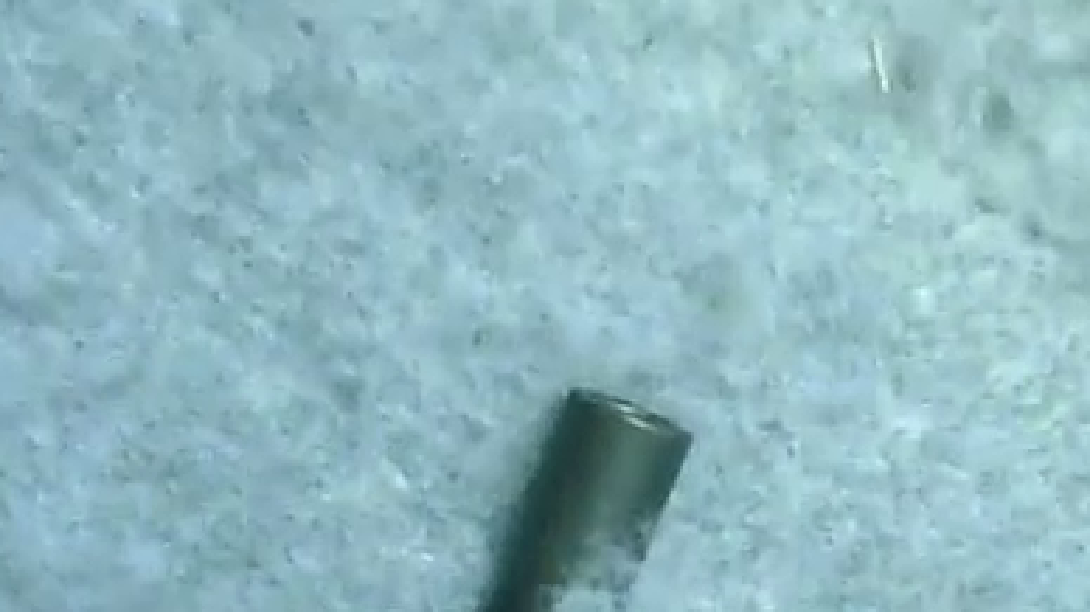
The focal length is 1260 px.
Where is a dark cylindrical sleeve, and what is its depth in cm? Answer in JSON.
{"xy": [596, 503], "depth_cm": 16.7}
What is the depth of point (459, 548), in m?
0.182
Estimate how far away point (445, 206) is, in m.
0.176
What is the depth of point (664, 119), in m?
0.174
